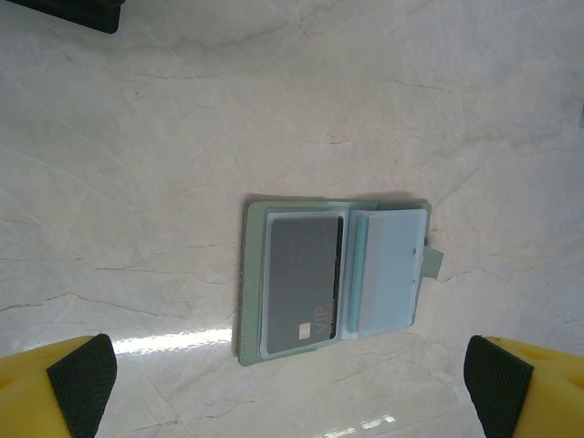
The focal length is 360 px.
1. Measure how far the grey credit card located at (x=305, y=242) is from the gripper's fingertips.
about 0.137m
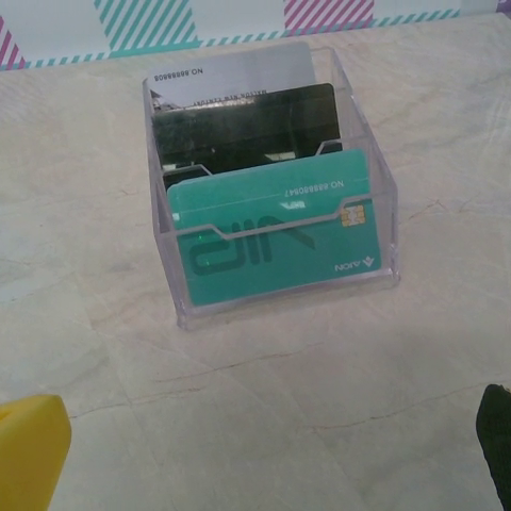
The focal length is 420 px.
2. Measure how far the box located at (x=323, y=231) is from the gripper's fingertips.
about 0.109m
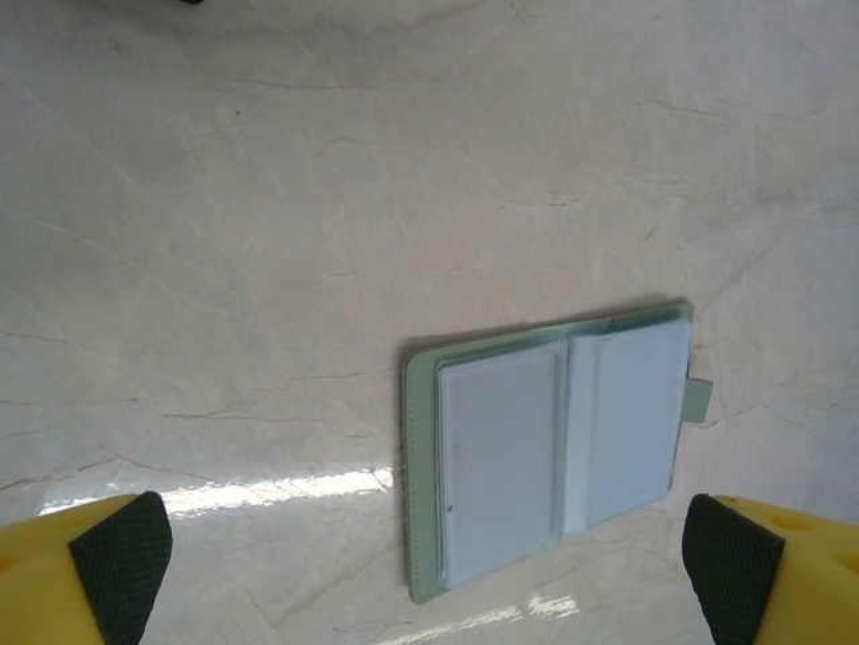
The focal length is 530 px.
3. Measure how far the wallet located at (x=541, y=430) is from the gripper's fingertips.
about 0.132m
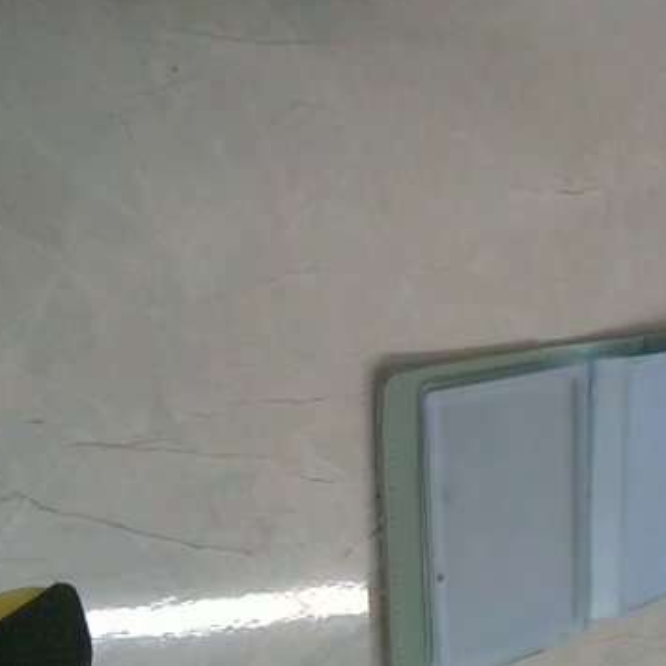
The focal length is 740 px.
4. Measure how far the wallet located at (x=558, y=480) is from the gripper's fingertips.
about 0.148m
